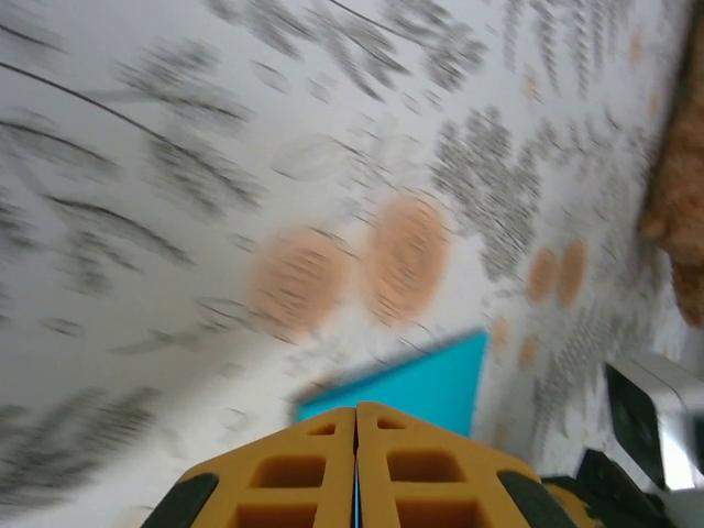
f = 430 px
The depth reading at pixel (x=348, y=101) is 11 cm.
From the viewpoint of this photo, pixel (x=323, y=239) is 11 cm away.
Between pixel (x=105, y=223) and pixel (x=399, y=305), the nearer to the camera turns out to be pixel (x=105, y=223).
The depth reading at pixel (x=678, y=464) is 16 cm.
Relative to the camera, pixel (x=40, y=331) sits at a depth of 7 cm.
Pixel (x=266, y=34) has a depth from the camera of 9 cm.
